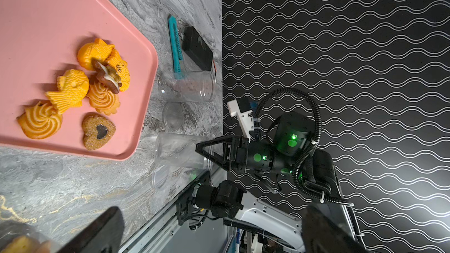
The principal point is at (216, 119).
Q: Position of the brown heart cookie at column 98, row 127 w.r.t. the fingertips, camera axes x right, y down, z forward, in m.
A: (-0.175, -0.029, 0.188)
